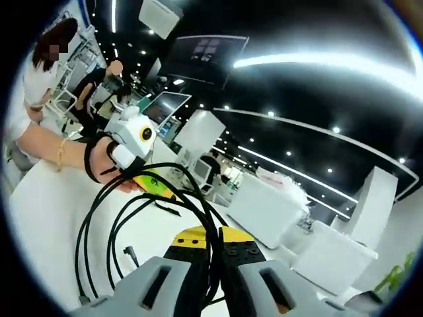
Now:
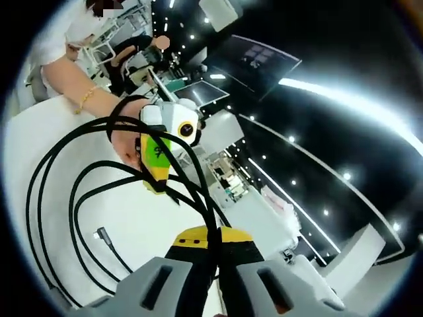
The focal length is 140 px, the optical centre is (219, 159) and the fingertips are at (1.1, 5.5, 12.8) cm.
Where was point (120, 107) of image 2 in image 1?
[91, 152]
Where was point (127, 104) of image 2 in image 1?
[95, 146]
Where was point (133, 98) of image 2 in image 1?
[97, 138]
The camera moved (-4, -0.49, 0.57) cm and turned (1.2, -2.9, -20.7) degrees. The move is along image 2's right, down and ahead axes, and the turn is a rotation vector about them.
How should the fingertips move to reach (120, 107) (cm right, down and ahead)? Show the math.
Match in image 1: (91, 152)
Lens distortion: too large to triangulate
Depth ~ 17.0 cm
Right of the camera ~ -15.6 cm
Down from the camera ~ -8.1 cm
Offset = (right, down, depth) - fingertips = (-15.6, -8.1, 17.0) - (1.1, 5.5, 12.8) = (-16.7, -13.6, 4.2) cm
Between the fingers? no
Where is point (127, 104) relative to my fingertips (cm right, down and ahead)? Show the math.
Match in image 1: (95, 146)
Lens distortion: too large to triangulate
Depth ~ 17.2 cm
Right of the camera ~ -14.3 cm
Down from the camera ~ -8.5 cm
Offset = (right, down, depth) - fingertips = (-14.3, -8.5, 17.2) - (1.1, 5.5, 12.8) = (-15.4, -14.0, 4.4) cm
Between the fingers? no
